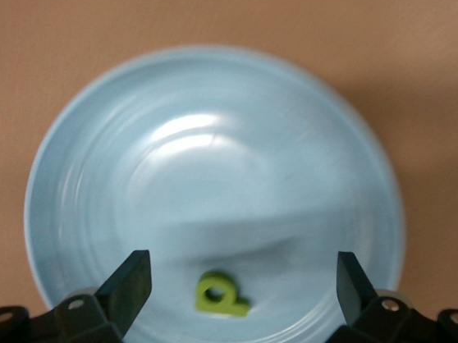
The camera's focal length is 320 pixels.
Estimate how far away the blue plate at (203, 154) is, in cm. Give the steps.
Actual size ≈ 19.2 cm
Opposite edges: (25, 195), (398, 195)
Size in pixels = 398 − 25 = 373 px
Distance = focal length × actual size ÷ size in pixels = 320 × 19.2 ÷ 373 = 16.5 cm
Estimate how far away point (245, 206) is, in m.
0.182
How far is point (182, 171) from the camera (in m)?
0.182
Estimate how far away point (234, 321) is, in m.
0.191
